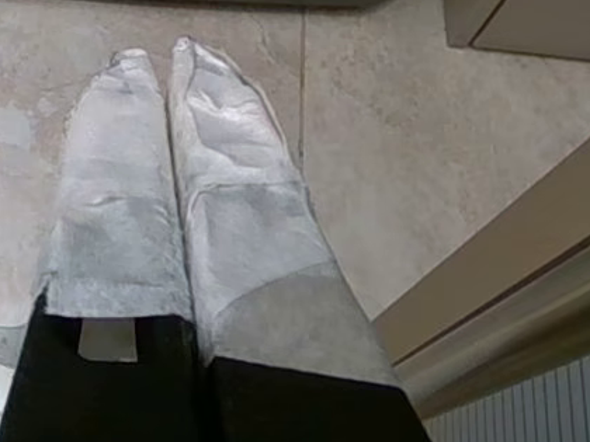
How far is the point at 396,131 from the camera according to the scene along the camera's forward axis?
0.835 m

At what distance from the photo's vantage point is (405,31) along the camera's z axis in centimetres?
87.0

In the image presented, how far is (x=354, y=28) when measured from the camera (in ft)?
2.825

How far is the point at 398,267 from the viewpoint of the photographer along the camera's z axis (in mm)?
793

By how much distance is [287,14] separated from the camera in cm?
85.1

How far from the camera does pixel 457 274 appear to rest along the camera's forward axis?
0.528 metres

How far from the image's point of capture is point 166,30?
2.702ft
